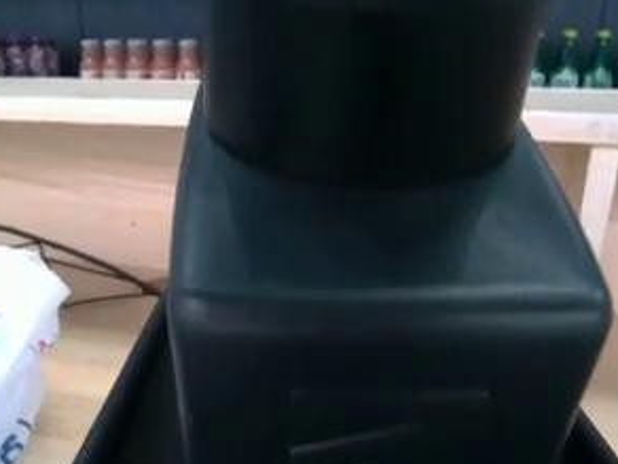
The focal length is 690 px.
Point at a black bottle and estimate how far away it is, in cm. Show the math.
Location: (388, 299)
Edge pixels: (170, 273), (600, 273)
Size in the image = 600 - 170 = 430 px
Actual size ≈ 3.6 cm
Depth = focal length · actual size / size in the image = 690 · 3.6 / 430 = 5.8 cm
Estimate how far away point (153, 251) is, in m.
0.64
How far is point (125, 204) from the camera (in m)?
0.63
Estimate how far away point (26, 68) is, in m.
1.70
